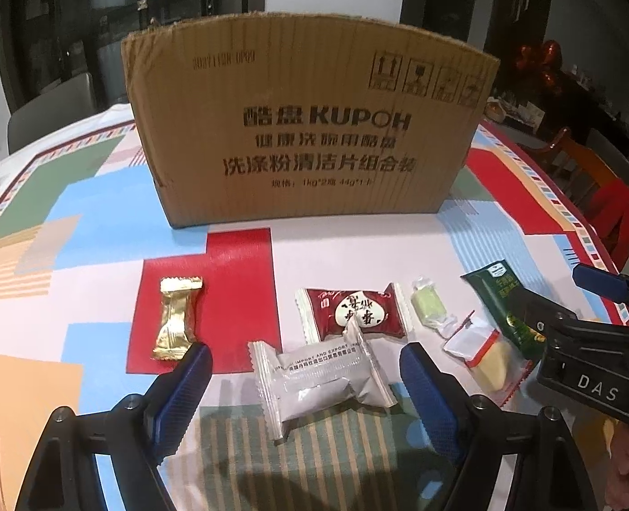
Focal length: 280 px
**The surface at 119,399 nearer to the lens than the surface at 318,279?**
yep

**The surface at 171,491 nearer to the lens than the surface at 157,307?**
yep

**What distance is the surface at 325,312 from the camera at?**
148 mm

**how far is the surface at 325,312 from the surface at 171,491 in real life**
131 mm

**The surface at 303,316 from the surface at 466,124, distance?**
172 mm

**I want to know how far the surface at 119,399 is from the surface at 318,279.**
147 mm

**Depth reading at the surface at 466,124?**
160 mm

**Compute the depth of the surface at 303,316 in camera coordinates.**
159 mm

